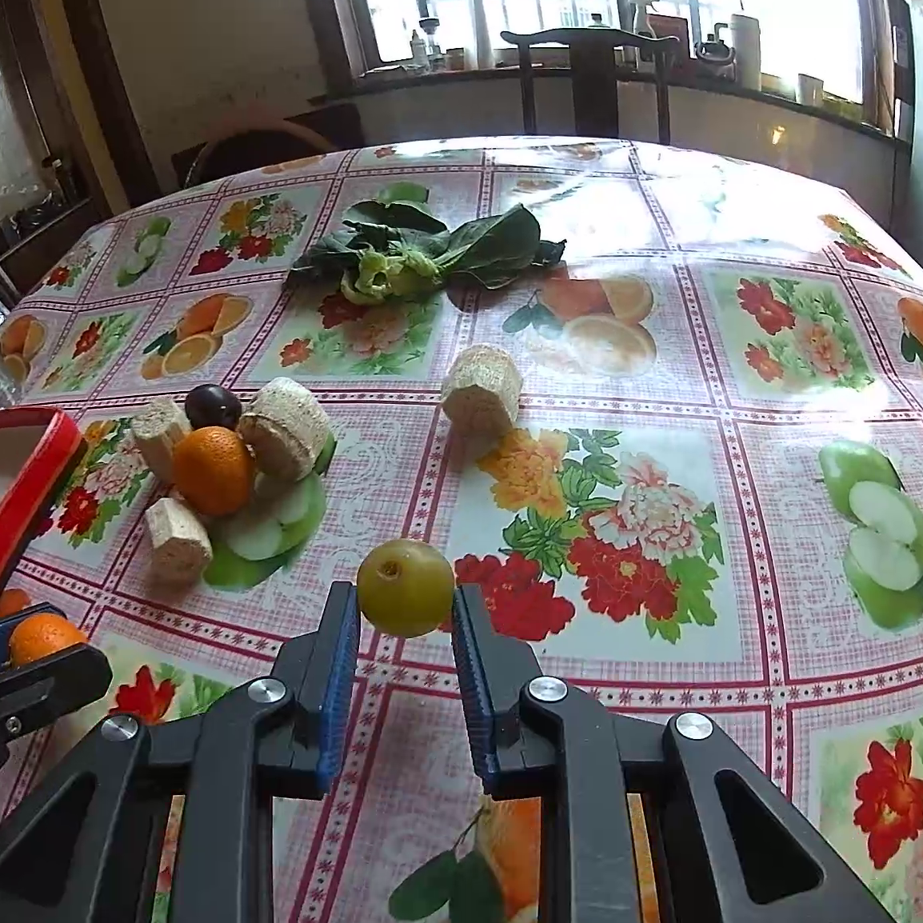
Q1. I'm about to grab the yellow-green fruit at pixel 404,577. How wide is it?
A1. 0.9 inches.

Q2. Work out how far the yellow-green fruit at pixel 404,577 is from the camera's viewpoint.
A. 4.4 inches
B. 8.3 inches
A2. A. 4.4 inches

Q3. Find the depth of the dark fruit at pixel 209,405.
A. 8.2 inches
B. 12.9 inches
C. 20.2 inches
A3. A. 8.2 inches

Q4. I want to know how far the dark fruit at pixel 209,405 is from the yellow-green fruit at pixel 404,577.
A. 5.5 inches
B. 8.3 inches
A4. A. 5.5 inches

